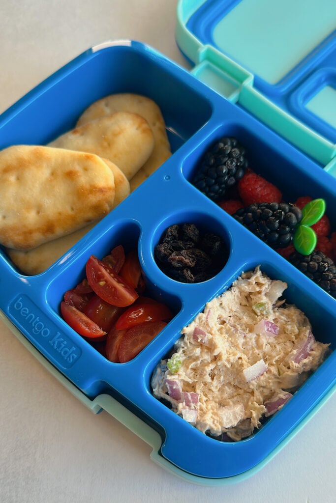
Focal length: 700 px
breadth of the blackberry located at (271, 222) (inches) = 0.8
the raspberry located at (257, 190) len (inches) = 0.9
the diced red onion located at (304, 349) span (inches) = 0.6
